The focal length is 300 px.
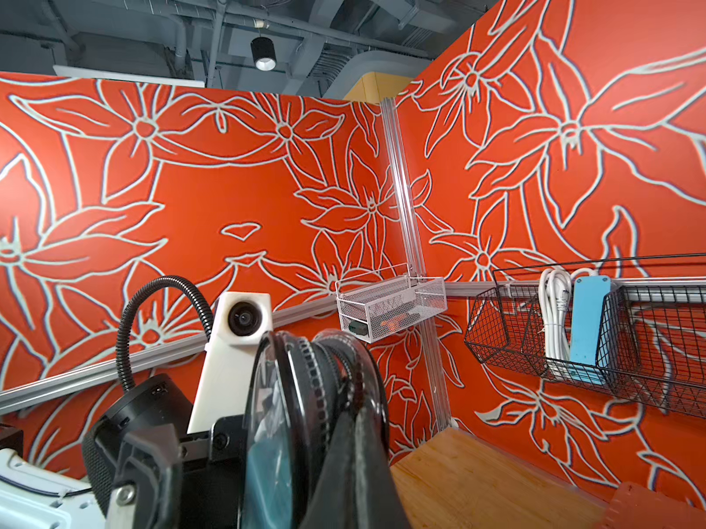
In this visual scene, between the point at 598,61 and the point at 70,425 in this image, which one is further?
the point at 70,425

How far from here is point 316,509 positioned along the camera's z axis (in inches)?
2.42

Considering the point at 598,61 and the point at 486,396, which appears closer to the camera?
the point at 598,61

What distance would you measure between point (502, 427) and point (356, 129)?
2.785 ft

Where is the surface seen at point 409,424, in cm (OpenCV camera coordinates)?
(16.9, 44.4, 89.0)

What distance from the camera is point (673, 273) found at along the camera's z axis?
44.6 centimetres

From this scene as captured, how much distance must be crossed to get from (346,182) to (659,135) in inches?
24.03

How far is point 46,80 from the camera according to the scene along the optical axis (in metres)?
0.525

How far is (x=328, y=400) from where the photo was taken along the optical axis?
0.331ft

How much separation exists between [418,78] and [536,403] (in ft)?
2.644

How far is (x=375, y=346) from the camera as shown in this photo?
843 mm

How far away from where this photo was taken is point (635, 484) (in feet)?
1.727

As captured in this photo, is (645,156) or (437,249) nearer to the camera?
(645,156)

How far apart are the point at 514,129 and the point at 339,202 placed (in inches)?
16.98

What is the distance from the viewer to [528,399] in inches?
27.39

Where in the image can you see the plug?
(268, 466)

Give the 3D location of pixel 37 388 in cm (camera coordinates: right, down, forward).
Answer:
(-50.4, 18.4, 48.2)

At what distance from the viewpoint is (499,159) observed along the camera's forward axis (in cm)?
63.8
